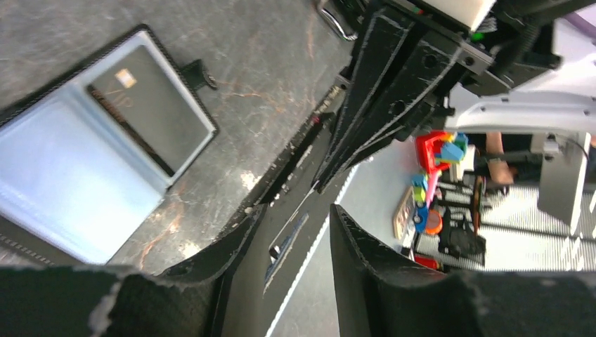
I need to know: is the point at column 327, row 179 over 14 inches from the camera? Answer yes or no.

no

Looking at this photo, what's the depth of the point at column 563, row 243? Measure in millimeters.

around 3566 millimeters

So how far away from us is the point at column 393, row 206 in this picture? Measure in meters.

around 0.73 meters

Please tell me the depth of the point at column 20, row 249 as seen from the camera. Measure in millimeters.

around 172 millimeters

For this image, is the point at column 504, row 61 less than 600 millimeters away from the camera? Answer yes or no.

yes

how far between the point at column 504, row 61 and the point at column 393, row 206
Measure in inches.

around 20 inches

